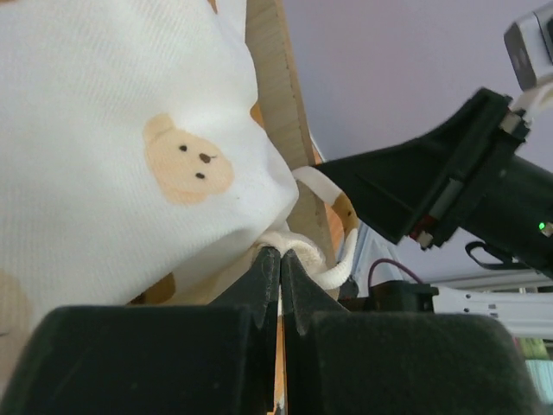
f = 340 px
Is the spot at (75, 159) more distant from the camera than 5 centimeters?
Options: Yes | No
Yes
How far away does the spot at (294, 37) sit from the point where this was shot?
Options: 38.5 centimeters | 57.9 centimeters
57.9 centimeters
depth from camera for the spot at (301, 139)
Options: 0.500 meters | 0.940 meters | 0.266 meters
0.266 meters
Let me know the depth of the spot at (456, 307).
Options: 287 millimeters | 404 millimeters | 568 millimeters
404 millimeters
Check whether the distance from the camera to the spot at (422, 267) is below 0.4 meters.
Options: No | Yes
No
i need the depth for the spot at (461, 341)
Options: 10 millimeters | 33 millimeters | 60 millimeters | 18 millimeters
33 millimeters
